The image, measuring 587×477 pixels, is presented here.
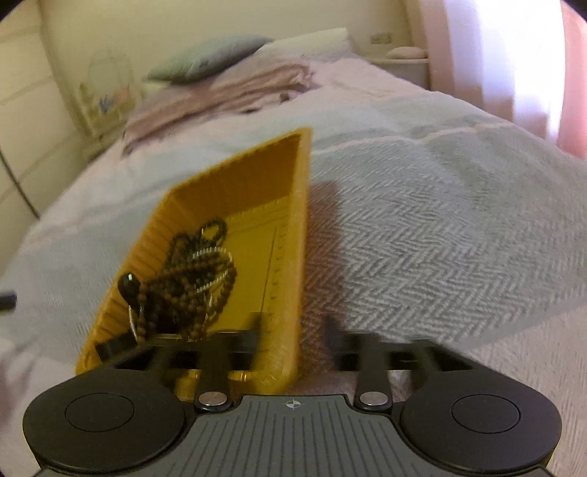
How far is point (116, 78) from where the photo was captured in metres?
1.537

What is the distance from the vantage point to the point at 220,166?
308 millimetres

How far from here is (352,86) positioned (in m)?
0.757

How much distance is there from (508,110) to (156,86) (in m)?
2.146

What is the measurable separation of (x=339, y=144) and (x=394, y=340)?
1.059 ft

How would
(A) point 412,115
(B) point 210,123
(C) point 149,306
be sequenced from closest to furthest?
(C) point 149,306
(A) point 412,115
(B) point 210,123

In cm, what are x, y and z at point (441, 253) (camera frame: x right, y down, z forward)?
(12.4, -0.2, 20.9)

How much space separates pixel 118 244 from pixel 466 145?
0.545 m

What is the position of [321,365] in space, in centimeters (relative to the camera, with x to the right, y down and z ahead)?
(1.8, 7.3, 17.3)

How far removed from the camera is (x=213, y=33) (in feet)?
4.660

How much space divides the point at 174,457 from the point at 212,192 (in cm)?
32.3

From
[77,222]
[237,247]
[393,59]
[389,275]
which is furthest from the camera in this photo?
[393,59]

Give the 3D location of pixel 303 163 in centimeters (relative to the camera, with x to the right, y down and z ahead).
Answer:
(0.7, -7.0, 20.4)

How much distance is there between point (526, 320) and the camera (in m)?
0.142

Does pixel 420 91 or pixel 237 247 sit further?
pixel 420 91

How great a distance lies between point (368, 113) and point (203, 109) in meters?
0.601

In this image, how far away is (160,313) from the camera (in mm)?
184

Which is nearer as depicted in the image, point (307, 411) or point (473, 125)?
point (307, 411)

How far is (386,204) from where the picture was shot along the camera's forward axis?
10.28 inches

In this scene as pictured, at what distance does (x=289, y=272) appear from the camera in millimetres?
131

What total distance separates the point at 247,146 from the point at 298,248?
0.449m

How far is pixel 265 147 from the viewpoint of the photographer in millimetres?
289

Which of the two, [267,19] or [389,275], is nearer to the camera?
[389,275]
